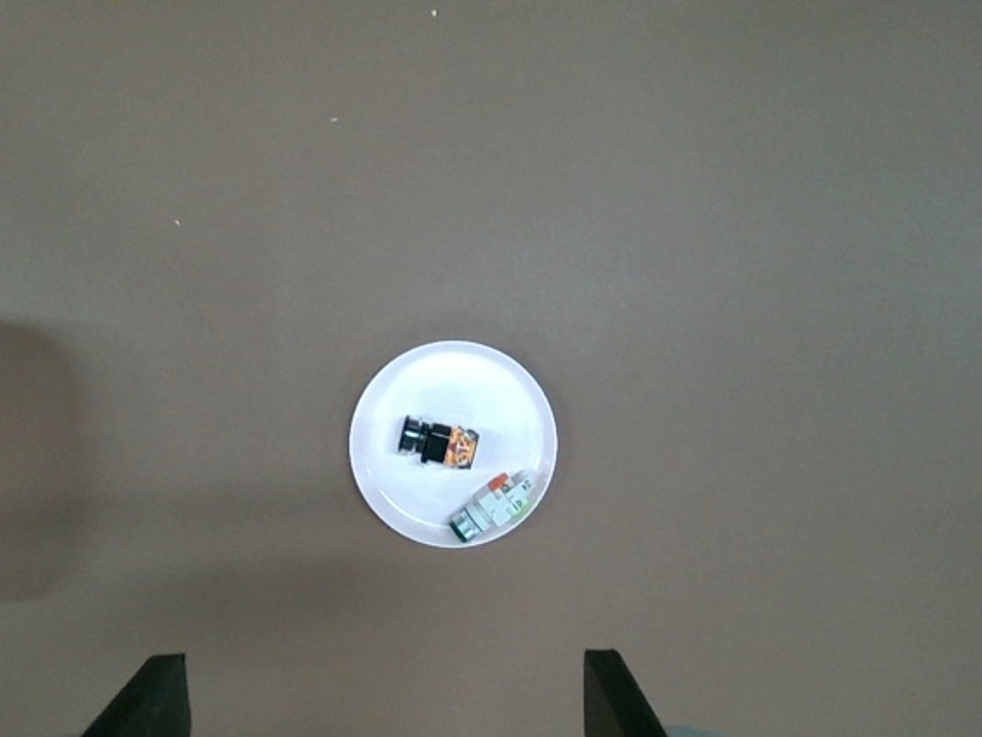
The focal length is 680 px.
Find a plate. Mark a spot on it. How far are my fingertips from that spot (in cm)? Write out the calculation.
Where the fingertips would meet: pixel (385, 664), depth: about 16.4 cm
Plate: pixel (454, 383), depth: about 60.7 cm
Forward = object depth - fingertip depth = 60.7 - 16.4 = 44.3 cm
Right of the fingertips: about 3.3 cm
Down from the fingertips: about -9.3 cm
Straight-line distance = sqrt(forward^2 + right^2 + down^2) = sqrt(44.3^2 + 3.3^2 + (-9.3)^2) = 45.4 cm
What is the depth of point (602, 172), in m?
0.598
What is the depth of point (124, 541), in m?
0.616
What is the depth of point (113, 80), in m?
0.589
